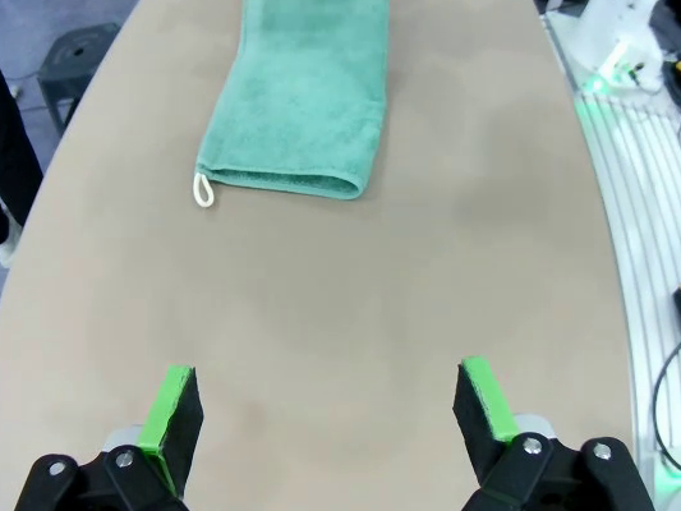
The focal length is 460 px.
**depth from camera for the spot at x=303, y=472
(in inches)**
12.6

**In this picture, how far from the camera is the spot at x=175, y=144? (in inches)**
17.7

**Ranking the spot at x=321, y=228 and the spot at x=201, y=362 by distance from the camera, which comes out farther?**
spot at x=321, y=228

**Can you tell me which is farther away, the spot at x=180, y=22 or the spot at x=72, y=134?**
spot at x=180, y=22

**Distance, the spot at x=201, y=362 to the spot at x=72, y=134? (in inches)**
12.4

